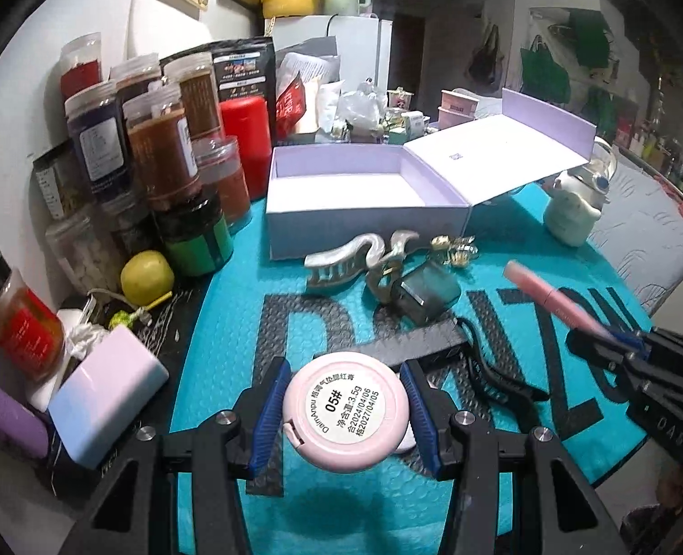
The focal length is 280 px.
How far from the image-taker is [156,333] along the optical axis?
0.219 metres

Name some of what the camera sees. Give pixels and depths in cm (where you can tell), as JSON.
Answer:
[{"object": "black clip", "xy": [497, 380], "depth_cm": 16.8}, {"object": "dark green clip", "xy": [427, 294], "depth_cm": 21.6}, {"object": "white power bank", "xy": [108, 395]}, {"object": "red canister", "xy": [246, 144], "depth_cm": 33.4}, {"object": "green fruit", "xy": [146, 277], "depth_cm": 21.5}, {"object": "open lilac box", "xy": [366, 198], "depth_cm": 39.7}]

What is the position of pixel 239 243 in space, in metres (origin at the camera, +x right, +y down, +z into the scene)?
(-0.122, -0.042, 0.315)

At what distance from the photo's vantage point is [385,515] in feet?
0.393

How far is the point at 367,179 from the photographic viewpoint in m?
0.452

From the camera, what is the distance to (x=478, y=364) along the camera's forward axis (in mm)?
185

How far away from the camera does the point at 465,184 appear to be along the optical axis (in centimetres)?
31.1

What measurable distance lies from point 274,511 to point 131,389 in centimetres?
13.3

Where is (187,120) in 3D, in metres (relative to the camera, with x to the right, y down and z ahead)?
(-0.171, -0.178, 0.239)

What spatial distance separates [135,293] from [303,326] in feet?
0.550

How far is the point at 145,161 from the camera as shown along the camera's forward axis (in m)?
0.191

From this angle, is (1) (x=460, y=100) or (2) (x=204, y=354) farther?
(1) (x=460, y=100)

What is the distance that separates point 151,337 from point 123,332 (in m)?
0.036

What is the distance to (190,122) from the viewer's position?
9.57 inches

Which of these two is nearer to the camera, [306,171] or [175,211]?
[175,211]

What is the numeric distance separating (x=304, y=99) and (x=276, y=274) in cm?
37.2

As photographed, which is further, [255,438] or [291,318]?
[291,318]

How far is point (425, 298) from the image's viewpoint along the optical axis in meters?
0.213
